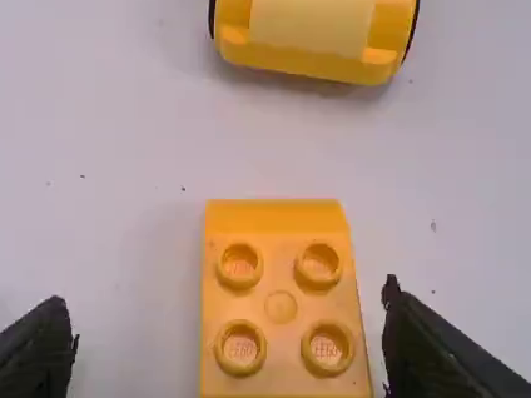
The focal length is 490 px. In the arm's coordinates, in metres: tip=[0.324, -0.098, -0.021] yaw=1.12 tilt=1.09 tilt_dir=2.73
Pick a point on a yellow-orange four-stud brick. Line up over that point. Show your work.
Yellow-orange four-stud brick: pixel (281, 306)
Going straight down, the gripper lands at: (228, 320)
Offset right in the image ≈ 0.010 m
Offset up in the image ≈ 0.002 m
Image right, in the arm's axes = (cos(yaw), sin(yaw)) = (cos(1.12), sin(1.12)) = (0.436, 0.900)
Image up, in the arm's axes = (-sin(yaw), cos(yaw)) = (-0.900, 0.436)
Move = offset right × image right + offset up × image up = 0.010 × (0.436, 0.900) + 0.002 × (-0.900, 0.436) = (0.003, 0.010) m
New position = tip + move = (0.324, -0.098) + (0.003, 0.010) = (0.327, -0.088) m
Length of the move = √(0.003² + 0.010²) = 0.010 m
Lined up before moving (within 0.02 m)? 0.010 < 0.02, so yes
